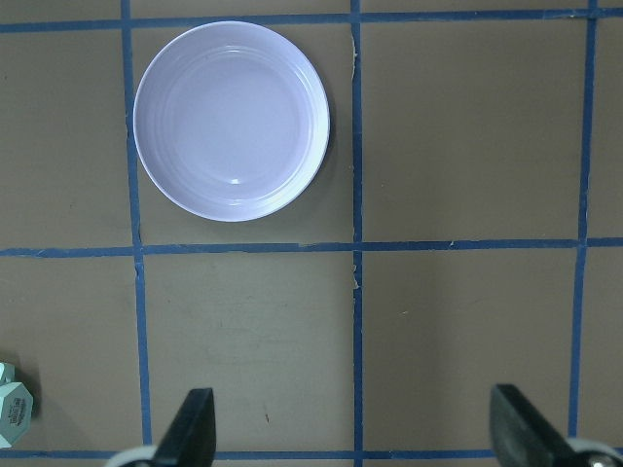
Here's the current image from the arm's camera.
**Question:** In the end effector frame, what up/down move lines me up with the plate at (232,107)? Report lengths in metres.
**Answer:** up 0.157 meters

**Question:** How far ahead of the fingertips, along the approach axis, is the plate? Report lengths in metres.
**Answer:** 0.341 meters

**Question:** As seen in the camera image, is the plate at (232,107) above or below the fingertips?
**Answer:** above

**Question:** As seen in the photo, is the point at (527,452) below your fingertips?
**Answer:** yes

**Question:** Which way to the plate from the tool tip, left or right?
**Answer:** left

